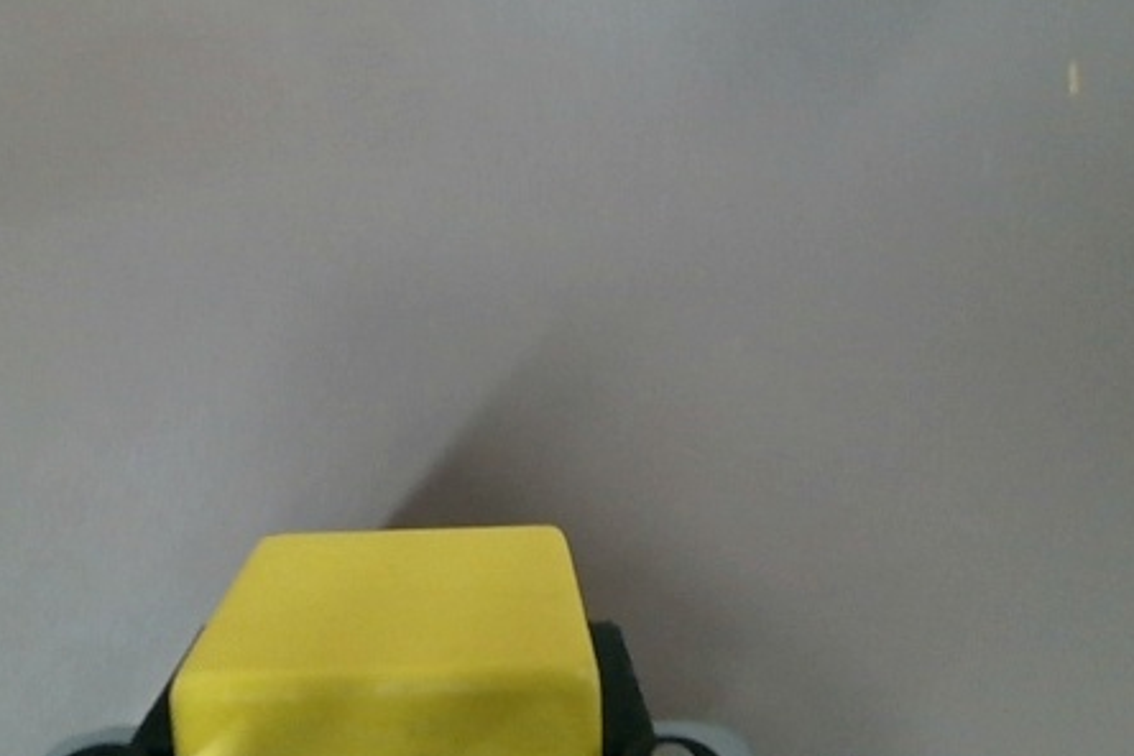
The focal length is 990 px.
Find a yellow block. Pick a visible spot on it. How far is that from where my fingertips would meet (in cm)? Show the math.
Where the fingertips would meet: pixel (411, 667), depth: about 16.4 cm
Yellow block: pixel (386, 693), depth: about 11.7 cm
Ahead = object depth - fingertip depth = 11.7 - 16.4 = -4.7 cm
Right of the fingertips: about 0.0 cm
Down from the fingertips: about -1.4 cm
Distance = sqrt(ahead^2 + right^2 + down^2) = sqrt((-4.7)^2 + 0.0^2 + (-1.4)^2) = 4.9 cm
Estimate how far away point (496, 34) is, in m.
0.404
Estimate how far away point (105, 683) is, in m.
0.462
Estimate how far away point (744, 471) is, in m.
0.430
